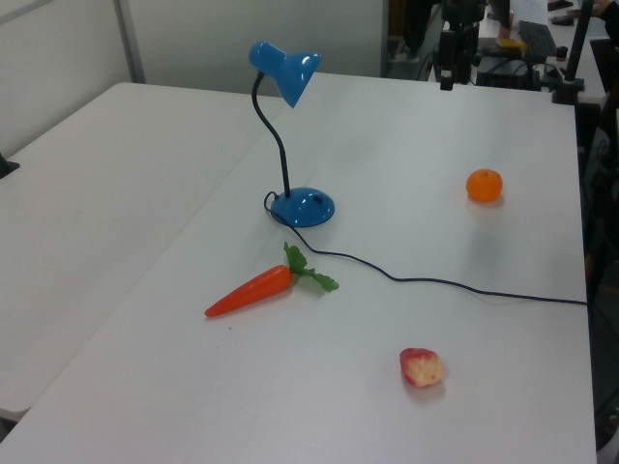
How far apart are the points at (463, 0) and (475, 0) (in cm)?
2.0
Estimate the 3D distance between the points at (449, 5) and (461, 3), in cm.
2.3
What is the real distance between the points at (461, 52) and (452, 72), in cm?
3.6
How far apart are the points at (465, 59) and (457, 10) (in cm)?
12.5
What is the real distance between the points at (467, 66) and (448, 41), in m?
0.13
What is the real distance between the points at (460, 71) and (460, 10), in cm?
14.2
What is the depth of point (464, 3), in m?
0.99
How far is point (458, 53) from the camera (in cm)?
102.6
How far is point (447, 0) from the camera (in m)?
1.01
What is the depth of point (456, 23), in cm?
101.1
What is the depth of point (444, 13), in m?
1.02
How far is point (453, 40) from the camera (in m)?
0.99
